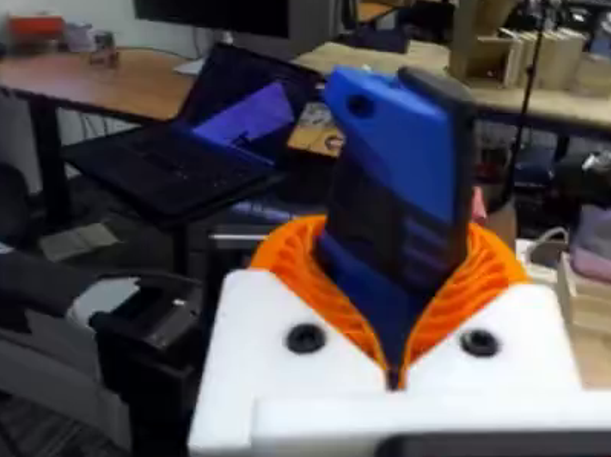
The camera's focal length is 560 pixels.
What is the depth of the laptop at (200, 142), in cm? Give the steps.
Actual size ≈ 40.1 cm
Edges: (122, 196), (307, 69)
Size in the image = √((307 − 122)² + (196 − 69)²) = 224 px
Distance from the camera = focal length × actual size ÷ size in the image = 560 × 40.1 ÷ 224 = 100.2 cm
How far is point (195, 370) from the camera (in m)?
0.365
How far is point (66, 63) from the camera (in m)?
1.726
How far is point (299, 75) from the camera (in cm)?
106.3
